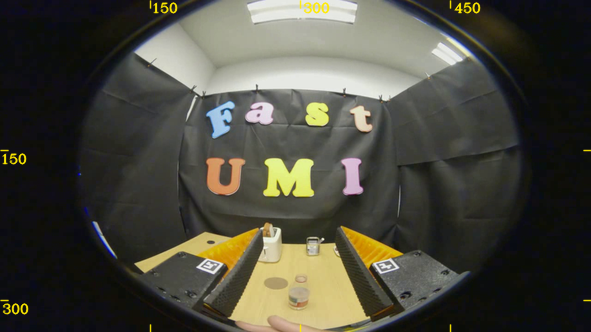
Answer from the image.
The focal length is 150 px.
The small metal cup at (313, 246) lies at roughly 73 centimetres from the camera.
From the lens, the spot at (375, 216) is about 101 centimetres away.
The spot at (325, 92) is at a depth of 120 centimetres.
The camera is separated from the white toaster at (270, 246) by 63 centimetres.
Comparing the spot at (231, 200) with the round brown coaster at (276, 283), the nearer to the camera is the round brown coaster at (276, 283).
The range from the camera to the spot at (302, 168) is 106 centimetres.
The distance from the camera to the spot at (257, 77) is 129 centimetres.
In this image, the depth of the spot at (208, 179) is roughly 103 centimetres.
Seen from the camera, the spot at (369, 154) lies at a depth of 108 centimetres.
